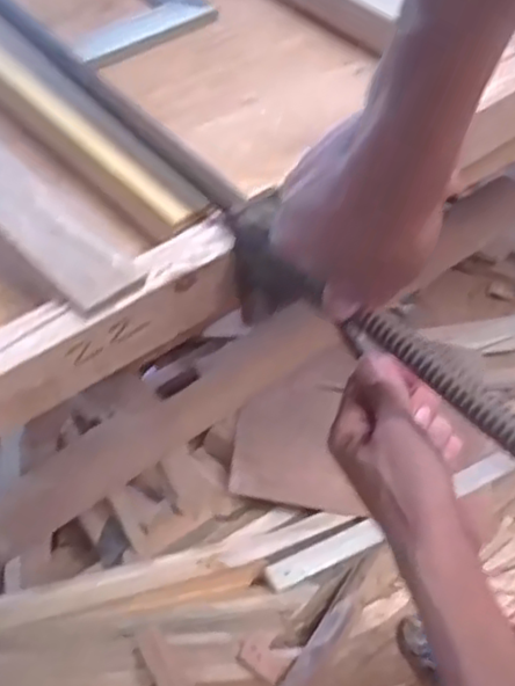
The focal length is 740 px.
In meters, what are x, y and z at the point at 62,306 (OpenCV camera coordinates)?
(-0.117, -0.020, 0.453)

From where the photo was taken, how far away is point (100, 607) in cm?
121.9

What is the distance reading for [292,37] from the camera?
2.403 ft

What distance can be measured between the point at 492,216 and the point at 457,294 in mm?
211

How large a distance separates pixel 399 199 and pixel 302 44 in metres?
0.480

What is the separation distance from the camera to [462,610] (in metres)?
0.372

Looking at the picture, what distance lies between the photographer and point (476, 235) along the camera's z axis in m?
1.970

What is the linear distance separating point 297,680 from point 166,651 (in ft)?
0.767

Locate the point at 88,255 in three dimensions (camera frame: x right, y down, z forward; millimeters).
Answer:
(-104, -51, 471)

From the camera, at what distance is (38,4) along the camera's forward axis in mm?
831

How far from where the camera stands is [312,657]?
1.239 m

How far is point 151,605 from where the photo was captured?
1257 millimetres

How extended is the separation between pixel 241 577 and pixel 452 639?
40.31 inches

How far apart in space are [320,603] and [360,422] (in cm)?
103.5

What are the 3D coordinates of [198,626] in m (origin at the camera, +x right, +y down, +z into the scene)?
(-0.105, 0.511, 1.280)

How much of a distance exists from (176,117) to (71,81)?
0.304 feet

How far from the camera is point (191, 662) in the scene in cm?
117.9

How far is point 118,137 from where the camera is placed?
22.16 inches
